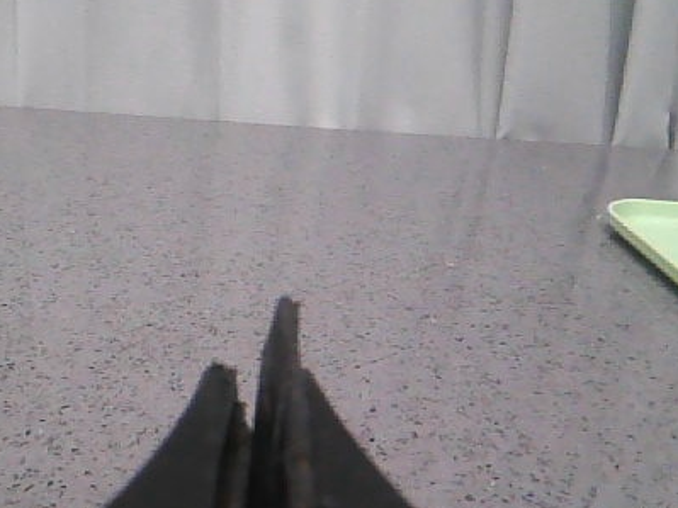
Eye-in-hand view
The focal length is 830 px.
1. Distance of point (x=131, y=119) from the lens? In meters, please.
Depth: 0.738 meters.
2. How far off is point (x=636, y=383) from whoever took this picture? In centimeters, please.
It's 36.1 centimeters away.
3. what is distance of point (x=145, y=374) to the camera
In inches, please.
About 12.7 inches.
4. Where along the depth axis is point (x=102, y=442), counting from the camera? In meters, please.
Its depth is about 0.279 meters.
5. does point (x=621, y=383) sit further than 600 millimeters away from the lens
No.
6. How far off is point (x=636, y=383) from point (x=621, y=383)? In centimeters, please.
It's about 0.7 centimeters.
